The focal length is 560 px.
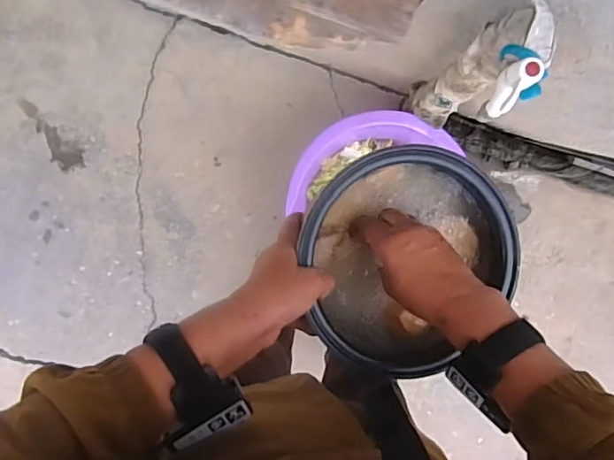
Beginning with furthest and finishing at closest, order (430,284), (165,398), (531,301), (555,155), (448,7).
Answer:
1. (531,301)
2. (555,155)
3. (448,7)
4. (430,284)
5. (165,398)

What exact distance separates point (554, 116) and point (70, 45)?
1018mm

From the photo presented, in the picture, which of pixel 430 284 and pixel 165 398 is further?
pixel 430 284

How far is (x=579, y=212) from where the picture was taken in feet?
4.118

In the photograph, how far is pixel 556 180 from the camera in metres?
1.234

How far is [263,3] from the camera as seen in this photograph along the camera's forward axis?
1.241 feet

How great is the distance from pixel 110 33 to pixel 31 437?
109.2 centimetres

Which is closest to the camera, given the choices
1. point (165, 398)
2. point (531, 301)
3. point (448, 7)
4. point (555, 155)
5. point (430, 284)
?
point (165, 398)

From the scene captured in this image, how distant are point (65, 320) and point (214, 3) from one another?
1.108m

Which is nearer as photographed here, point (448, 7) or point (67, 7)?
point (448, 7)

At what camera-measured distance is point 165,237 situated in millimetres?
1273

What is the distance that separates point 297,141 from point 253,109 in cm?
12.3

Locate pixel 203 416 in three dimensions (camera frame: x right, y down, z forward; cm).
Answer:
(-8.0, 14.4, 43.1)

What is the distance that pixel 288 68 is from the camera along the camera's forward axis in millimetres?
1236

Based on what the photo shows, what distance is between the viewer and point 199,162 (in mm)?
1262

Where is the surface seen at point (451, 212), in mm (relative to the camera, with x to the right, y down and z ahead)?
(140, -17, 539)

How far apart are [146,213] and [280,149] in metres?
0.339

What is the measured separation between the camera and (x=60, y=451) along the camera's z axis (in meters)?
0.331

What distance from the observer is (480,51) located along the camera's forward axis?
0.666 m

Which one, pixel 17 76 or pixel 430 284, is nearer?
pixel 430 284

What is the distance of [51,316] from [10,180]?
32.5 centimetres

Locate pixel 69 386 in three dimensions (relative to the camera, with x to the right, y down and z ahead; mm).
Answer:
(-148, 97, 348)

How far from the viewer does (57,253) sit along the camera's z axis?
4.205 feet
